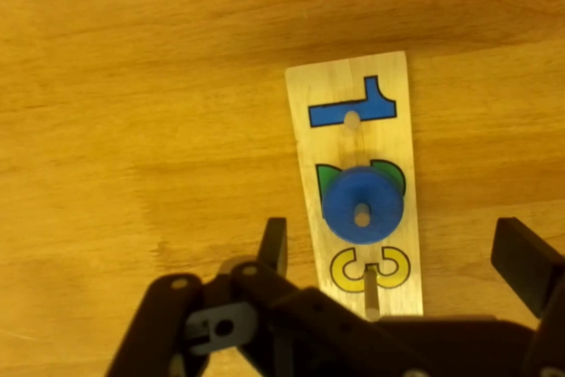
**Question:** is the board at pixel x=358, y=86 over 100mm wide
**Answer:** no

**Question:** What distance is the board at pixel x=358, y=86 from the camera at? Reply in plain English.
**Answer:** The distance between the lens and the board at pixel x=358, y=86 is 17.3cm.

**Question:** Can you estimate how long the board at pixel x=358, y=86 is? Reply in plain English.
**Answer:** In the real world, the longest dimension of the board at pixel x=358, y=86 is about 11.5cm.

